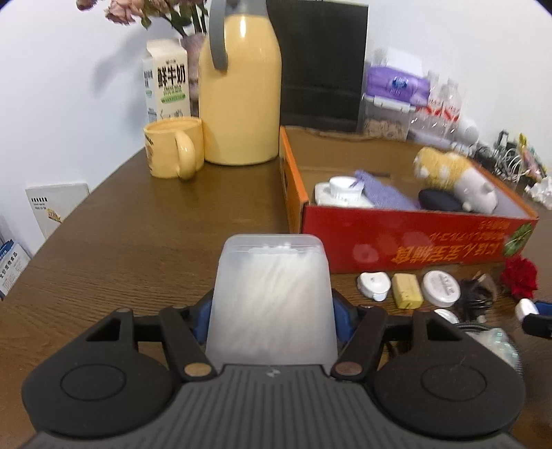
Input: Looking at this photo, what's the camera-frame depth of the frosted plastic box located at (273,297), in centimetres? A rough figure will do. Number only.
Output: 12
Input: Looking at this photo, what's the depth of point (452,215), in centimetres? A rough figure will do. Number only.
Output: 18
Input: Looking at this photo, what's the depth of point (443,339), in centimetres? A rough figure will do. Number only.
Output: 7
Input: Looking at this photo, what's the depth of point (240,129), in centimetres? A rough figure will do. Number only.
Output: 37
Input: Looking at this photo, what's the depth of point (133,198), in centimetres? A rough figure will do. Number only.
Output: 32
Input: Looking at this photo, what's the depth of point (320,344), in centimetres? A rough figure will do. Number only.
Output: 11
